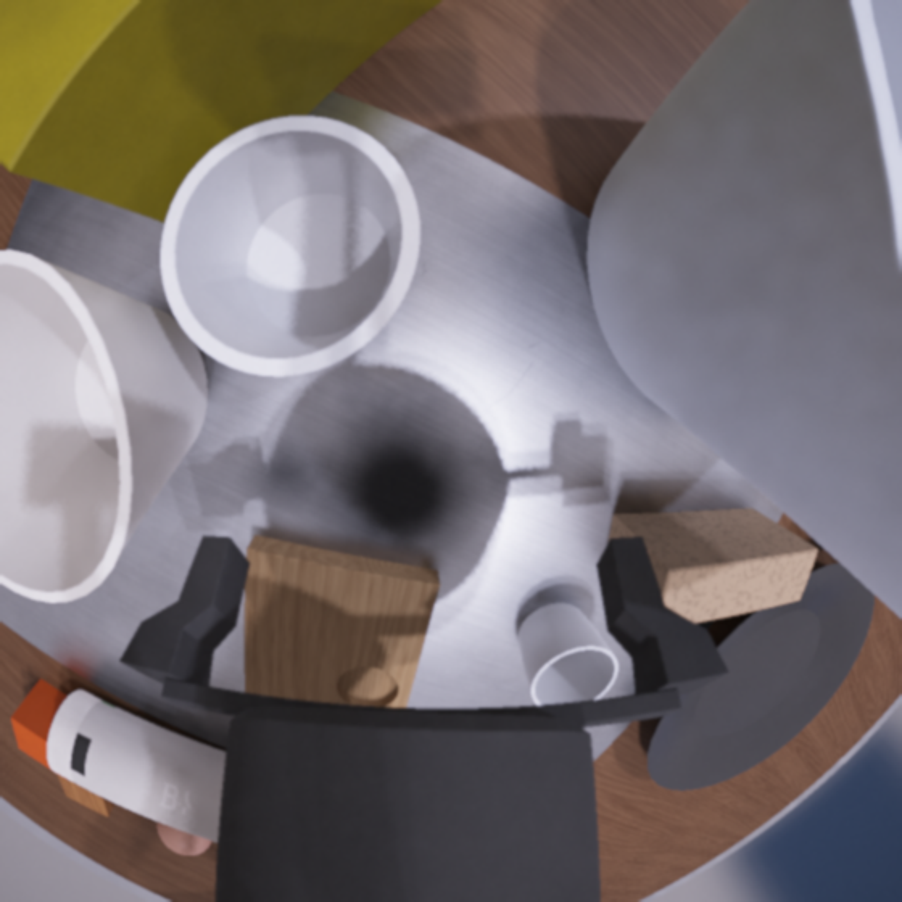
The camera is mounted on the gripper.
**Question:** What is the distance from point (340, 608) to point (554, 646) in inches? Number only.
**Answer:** 3.3

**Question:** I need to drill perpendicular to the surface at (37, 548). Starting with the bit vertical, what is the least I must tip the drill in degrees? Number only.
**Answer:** 79

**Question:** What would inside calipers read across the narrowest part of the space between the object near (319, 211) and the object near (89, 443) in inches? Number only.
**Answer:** 0.4

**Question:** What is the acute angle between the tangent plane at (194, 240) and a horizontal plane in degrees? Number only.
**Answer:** 89

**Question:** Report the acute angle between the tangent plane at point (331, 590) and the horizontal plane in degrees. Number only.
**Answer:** 0

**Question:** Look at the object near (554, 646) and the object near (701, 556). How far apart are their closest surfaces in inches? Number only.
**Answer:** 0.8

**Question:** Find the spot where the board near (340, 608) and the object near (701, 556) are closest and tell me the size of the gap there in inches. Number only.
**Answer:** 2.8

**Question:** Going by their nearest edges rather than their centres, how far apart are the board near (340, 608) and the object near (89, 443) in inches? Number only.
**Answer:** 1.5

